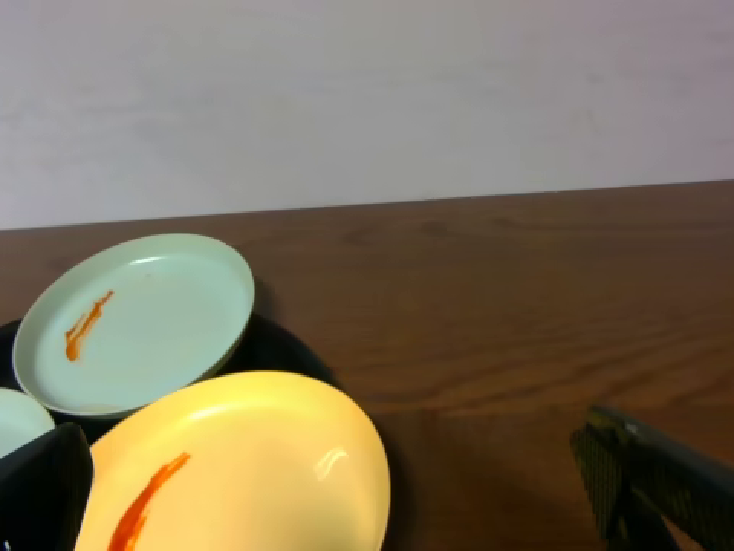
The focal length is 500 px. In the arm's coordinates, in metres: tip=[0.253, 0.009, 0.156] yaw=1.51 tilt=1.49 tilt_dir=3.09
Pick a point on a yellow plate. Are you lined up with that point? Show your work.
Yellow plate: at (242, 458)
Spot straight below the gripper: below the picture
Gap right in the picture ~ -0.057 m
Gap up in the picture ~ 0.126 m
Picture right, in the arm's axes = (cos(yaw), sin(yaw)) = (cos(1.51), sin(1.51)) = (0.061, 0.998)
Picture up, in the arm's axes = (-sin(yaw), cos(yaw)) = (-0.998, 0.061)
Move = gap right * picture right + gap up * picture up = -0.057 * (0.061, 0.998) + 0.126 * (-0.998, 0.061) = (-0.129, -0.049) m
Target = tip + move = (0.253, 0.009) + (-0.129, -0.049) = (0.124, -0.040) m
Distance to move = sqrt((-0.129)**2 + (-0.049)**2) = 0.138 m
Lined up (within 0.02 m)? 0.138 >= 0.02, so no
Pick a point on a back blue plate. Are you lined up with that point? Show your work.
Back blue plate: at (135, 320)
Spot straight below the gripper: below the picture
Gap right in the picture ~ -0.160 m
Gap up in the picture ~ 0.257 m
Picture right, in the arm's axes = (cos(yaw), sin(yaw)) = (cos(1.51), sin(1.51)) = (0.061, 0.998)
Picture up, in the arm's axes = (-sin(yaw), cos(yaw)) = (-0.998, 0.061)
Move = gap right * picture right + gap up * picture up = -0.160 * (0.061, 0.998) + 0.257 * (-0.998, 0.061) = (-0.266, -0.144) m
Target = tip + move = (0.253, 0.009) + (-0.266, -0.144) = (-0.013, -0.135) m
Distance to move = sqrt((-0.266)**2 + (-0.144)**2) = 0.302 m
Lined up (within 0.02 m)? 0.302 >= 0.02, so no
